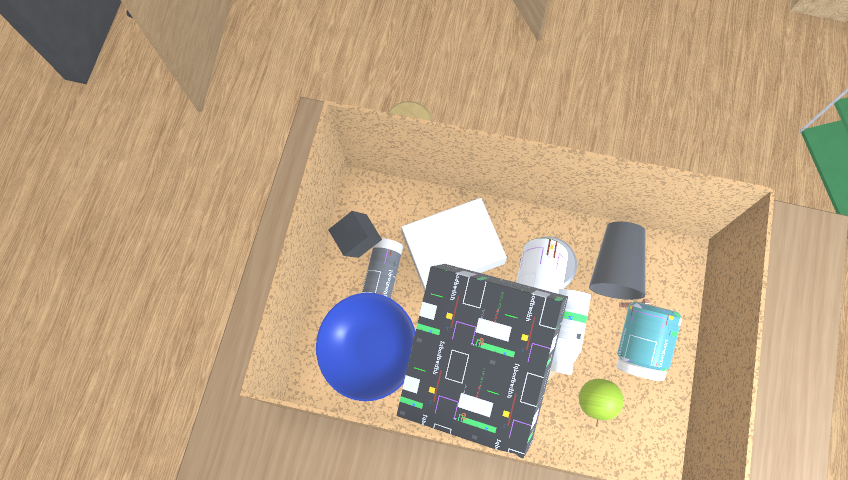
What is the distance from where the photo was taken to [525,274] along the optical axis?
39.51 inches

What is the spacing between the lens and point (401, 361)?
3.372 feet

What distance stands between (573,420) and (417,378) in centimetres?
30.9

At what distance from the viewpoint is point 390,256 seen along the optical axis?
1085 millimetres

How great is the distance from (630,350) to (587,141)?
1293 millimetres

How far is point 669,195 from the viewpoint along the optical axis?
39.54 inches

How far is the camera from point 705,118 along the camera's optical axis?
2.221 m

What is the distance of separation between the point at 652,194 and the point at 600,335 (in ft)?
0.752

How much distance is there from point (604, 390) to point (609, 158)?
0.325 metres

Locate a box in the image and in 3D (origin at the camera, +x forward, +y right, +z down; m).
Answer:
(454,240), at (1.094, 0.046, 0.001)

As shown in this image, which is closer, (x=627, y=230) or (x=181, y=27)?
(x=627, y=230)

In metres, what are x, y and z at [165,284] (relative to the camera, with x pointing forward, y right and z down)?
(2.096, -0.755, 0.130)

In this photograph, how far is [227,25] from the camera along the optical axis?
2342mm

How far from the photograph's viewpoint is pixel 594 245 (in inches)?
44.49

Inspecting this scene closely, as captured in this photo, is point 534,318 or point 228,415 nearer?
point 534,318

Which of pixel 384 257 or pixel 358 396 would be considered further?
pixel 384 257

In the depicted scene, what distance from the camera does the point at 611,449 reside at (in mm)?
1042

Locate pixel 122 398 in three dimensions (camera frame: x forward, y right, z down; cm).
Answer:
(200.4, -84.2, 44.3)

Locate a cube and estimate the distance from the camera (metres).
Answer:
(354, 234), 1.057 metres
